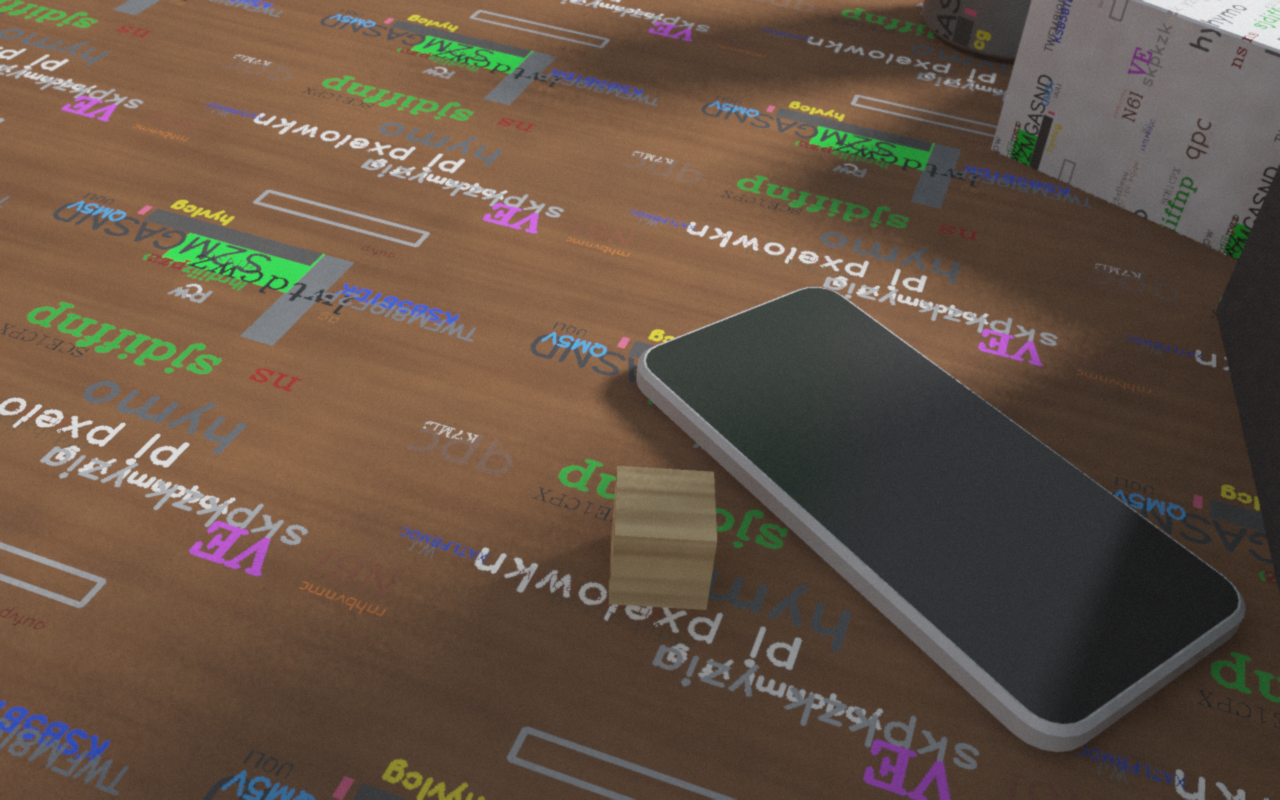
**Question:** For my lab report, what is the width of the cube at (x=662, y=538)?
1) 2.2 cm
2) 3.4 cm
**Answer:** 1)

